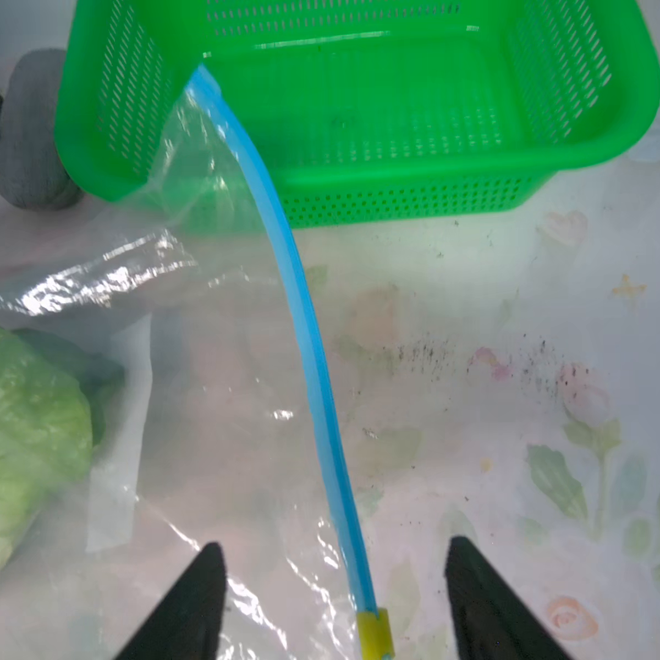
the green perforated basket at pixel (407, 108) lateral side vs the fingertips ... right
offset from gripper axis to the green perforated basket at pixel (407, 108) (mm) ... right: 72, then up: 115
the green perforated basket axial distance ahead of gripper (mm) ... 337
